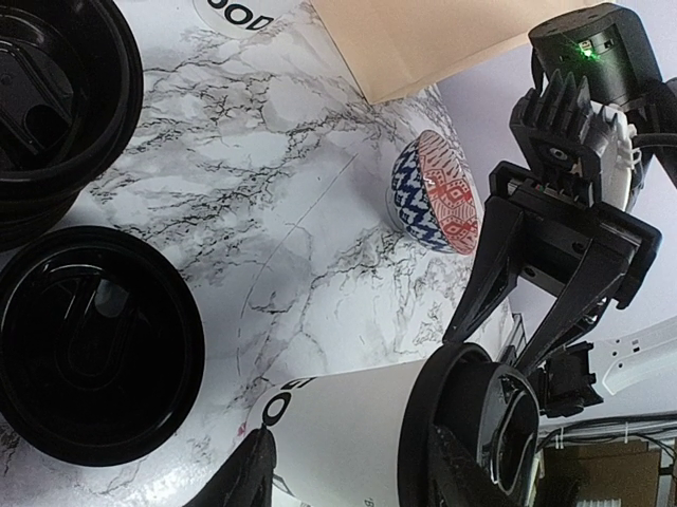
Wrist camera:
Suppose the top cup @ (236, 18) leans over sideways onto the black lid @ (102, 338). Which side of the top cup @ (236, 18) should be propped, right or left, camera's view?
Left.

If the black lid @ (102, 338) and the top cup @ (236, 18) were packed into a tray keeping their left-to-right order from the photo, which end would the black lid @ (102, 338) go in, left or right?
Left.

